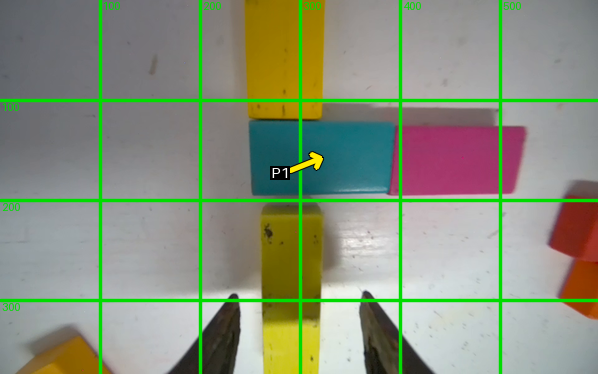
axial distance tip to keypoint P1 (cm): 1.9
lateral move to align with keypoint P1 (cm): right by 0.9
